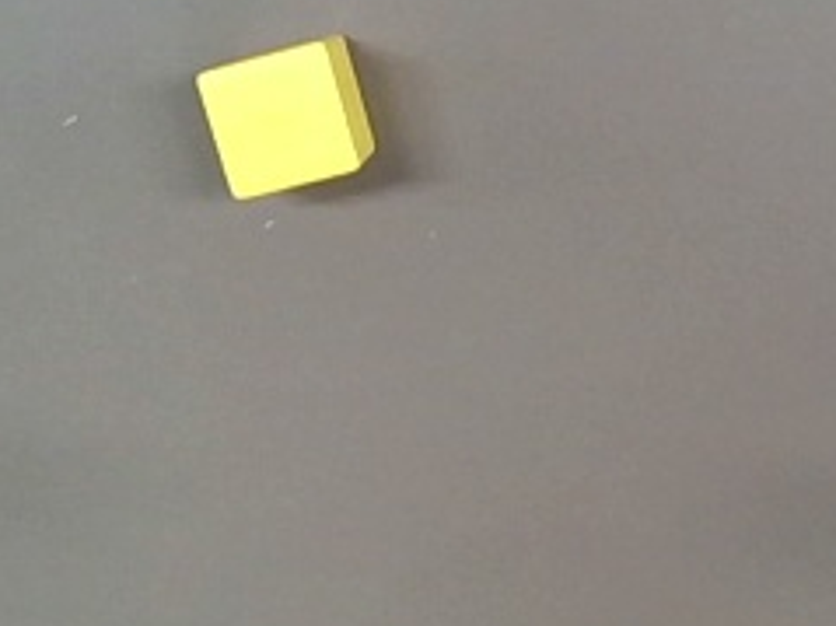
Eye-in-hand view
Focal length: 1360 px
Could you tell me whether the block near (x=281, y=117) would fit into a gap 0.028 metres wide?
Nope.
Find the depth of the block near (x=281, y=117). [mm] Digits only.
495
